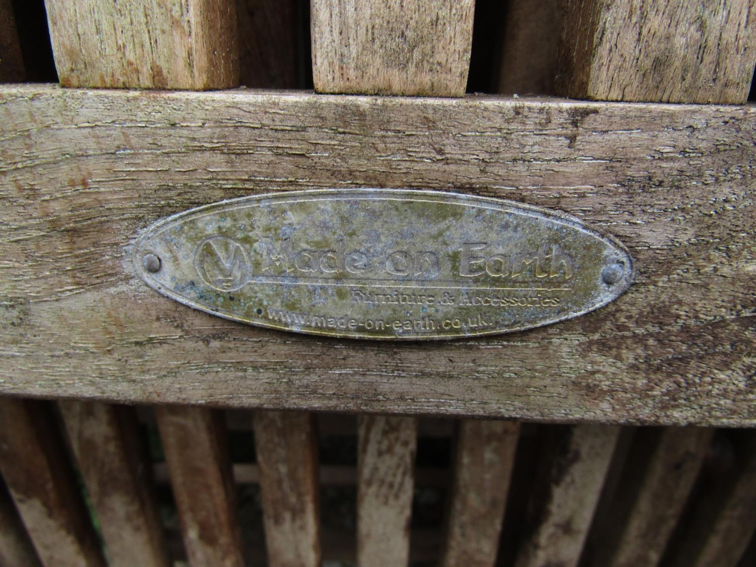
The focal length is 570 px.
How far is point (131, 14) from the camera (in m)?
0.086
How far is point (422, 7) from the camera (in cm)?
8.4
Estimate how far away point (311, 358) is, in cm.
9.9
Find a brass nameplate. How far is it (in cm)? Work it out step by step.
Position in the image: (382, 264)
Edges: (132, 253), (631, 268)
Span in the image = √((631 - 132)² + (268 - 253)²) = 499 px
Real span ≈ 8.0 cm
Depth = focal length × real span / span in the image = 570 × 8.0 / 499 = 9.1 cm
